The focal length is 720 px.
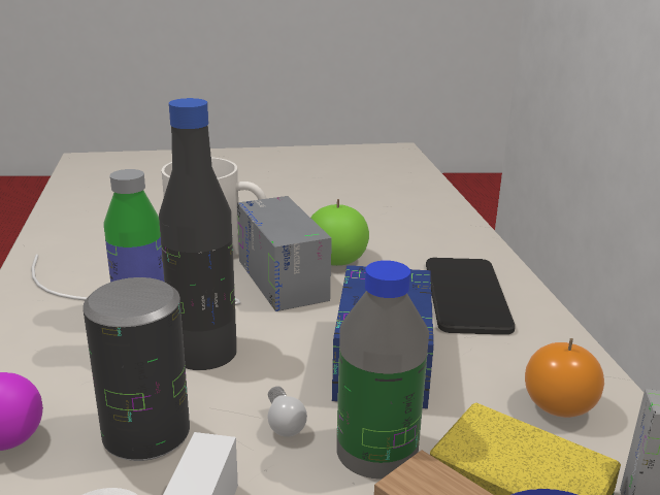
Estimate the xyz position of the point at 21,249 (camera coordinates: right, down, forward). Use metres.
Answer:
(-0.365, 0.002, 0.853)

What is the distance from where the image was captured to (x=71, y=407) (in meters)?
0.59

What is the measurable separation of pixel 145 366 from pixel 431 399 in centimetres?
24.3

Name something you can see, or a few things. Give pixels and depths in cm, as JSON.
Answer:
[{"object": "sponge", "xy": [522, 457], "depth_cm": 49.7}, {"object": "phone", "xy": [468, 297], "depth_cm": 75.0}, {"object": "bottle", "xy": [198, 241], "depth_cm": 58.5}]

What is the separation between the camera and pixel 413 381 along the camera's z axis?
19.33 inches

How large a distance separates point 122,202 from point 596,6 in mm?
716

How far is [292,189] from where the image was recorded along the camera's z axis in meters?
1.05

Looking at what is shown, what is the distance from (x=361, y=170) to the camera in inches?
44.69

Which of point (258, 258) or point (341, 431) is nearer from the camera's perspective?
point (341, 431)

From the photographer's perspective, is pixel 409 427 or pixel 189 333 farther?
pixel 189 333

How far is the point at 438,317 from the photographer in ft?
2.34

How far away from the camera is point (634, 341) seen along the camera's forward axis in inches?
37.22

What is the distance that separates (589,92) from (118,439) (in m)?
0.81

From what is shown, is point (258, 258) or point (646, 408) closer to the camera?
point (646, 408)

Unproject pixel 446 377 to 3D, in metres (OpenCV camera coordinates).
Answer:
(0.102, 0.115, 0.634)

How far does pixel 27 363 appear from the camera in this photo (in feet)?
2.10

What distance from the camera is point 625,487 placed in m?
0.50

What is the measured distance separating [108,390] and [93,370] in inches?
0.74
